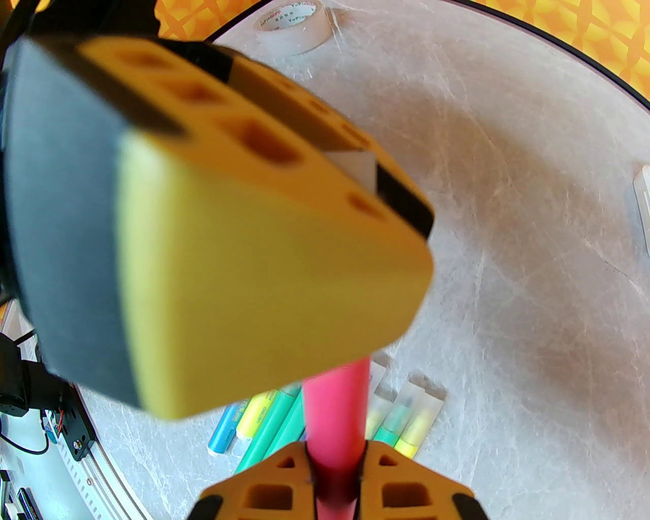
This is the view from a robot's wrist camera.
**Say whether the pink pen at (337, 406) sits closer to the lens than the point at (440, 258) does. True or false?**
true

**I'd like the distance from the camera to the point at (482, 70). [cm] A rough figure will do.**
~28 cm

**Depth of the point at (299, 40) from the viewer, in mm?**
~329 mm

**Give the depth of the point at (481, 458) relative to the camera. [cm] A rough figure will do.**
~19 cm

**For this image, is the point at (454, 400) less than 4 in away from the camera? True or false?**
false

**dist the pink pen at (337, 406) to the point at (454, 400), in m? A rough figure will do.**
~0.18 m

